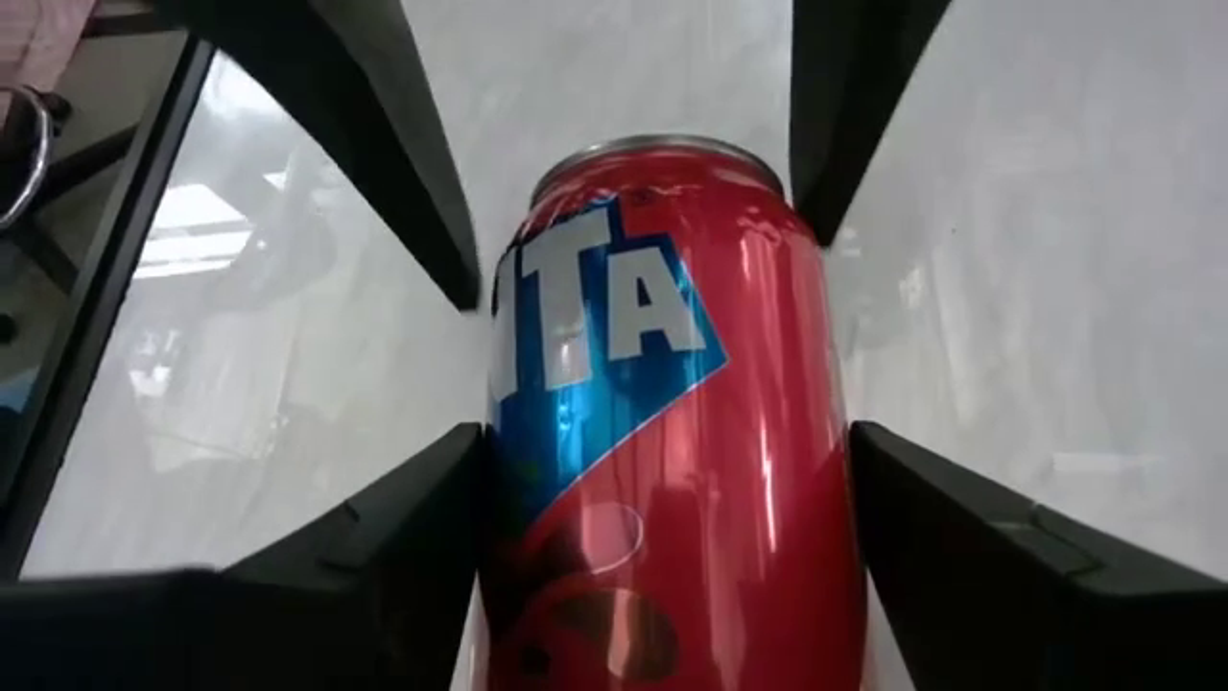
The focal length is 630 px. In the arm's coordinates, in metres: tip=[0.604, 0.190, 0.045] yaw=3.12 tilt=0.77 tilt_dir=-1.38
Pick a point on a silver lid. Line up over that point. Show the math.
Silver lid: pixel (620, 146)
Spot straight below the gripper: (674, 451)
Offset right in the picture ≈ -0.004 m
Offset up in the picture ≈ 0.045 m
Picture right, in the arm's axes = (cos(yaw), sin(yaw)) = (cos(3.12), sin(3.12)) = (-1.000, 0.022)
Picture up, in the arm's axes = (-sin(yaw), cos(yaw)) = (-0.022, -1.000)
Move = offset right * picture right + offset up * picture up = -0.004 * (-1.000, 0.022) + 0.045 * (-0.022, -1.000) = (0.003, -0.045) m
Target = tip + move = (0.604, 0.190) + (0.003, -0.045) = (0.607, 0.145) m
Length of the move = sqrt(0.003^2 + (-0.045)^2) = 0.045 m
Lined up already (within 0.02 m)? 0.045 >= 0.02, so no
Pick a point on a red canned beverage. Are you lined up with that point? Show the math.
Red canned beverage: pixel (672, 567)
Spot straight below the gripper: (674, 451)
Offset right in the picture ≈ 0.002 m
Offset up in the picture ≈ -0.020 m
Picture right, in the arm's axes = (cos(yaw), sin(yaw)) = (cos(3.12), sin(3.12)) = (-1.000, 0.022)
Picture up, in the arm's axes = (-sin(yaw), cos(yaw)) = (-0.022, -1.000)
Move = offset right * picture right + offset up * picture up = 0.002 * (-1.000, 0.022) + (-0.020) * (-0.022, -1.000) = (-0.002, 0.020) m
Target = tip + move = (0.604, 0.190) + (-0.002, 0.020) = (0.602, 0.210) m
Length of the move = sqrt((-0.002)^2 + 0.020^2) = 0.02010 m
Lined up (within 0.02 m)? 0.02010 >= 0.02, so no
